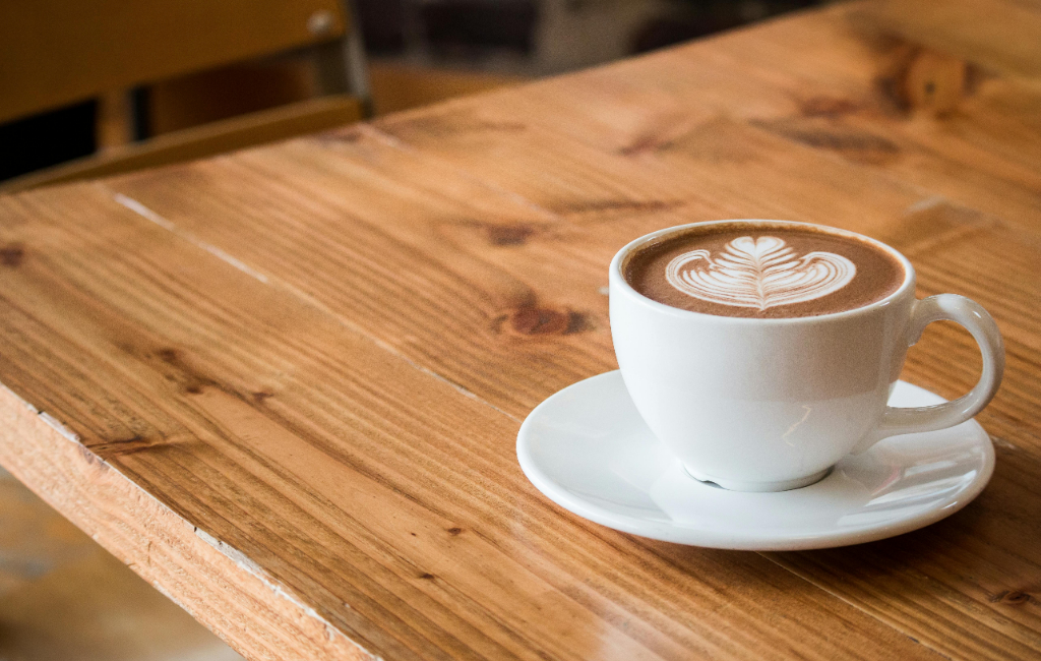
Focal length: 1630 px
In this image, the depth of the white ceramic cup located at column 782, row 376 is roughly 49.2 centimetres.
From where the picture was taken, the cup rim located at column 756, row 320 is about 48.6 centimetres away.
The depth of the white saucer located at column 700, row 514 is 50.0 centimetres.
